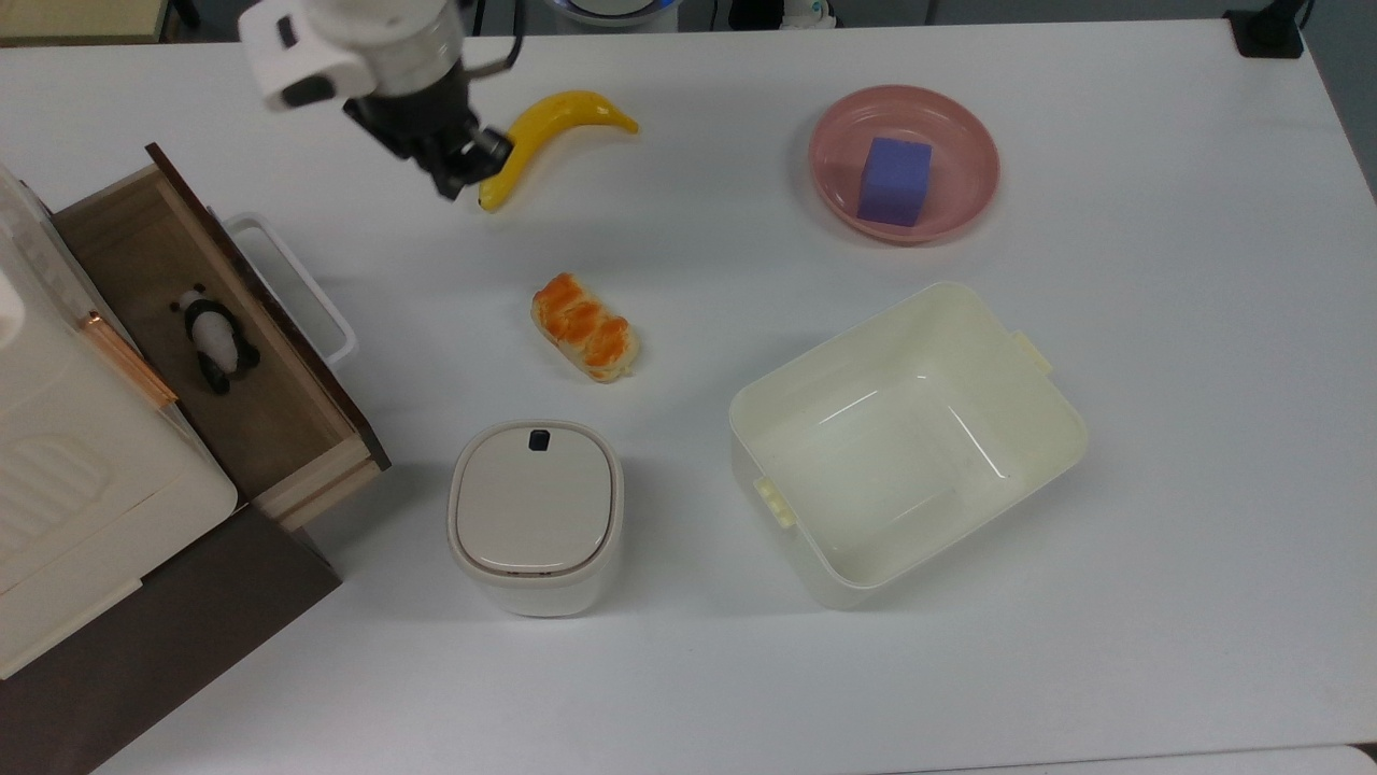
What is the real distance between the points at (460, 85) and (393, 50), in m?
0.086
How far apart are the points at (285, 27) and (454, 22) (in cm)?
9.6
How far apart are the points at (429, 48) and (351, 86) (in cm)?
5.3
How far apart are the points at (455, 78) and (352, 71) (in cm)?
7.6
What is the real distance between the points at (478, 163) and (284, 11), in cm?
16.4
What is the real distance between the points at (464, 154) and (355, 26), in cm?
19.6
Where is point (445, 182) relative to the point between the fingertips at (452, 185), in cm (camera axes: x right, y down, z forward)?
0.2, 0.3, -2.7
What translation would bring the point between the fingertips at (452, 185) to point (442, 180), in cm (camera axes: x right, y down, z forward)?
0.0, 0.2, -3.1
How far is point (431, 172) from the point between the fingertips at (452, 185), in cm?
3.5
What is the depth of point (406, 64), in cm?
56.0
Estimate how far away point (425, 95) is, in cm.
60.3
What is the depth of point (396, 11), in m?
0.526
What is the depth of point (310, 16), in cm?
53.3
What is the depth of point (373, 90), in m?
0.581
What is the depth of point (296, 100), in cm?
57.0
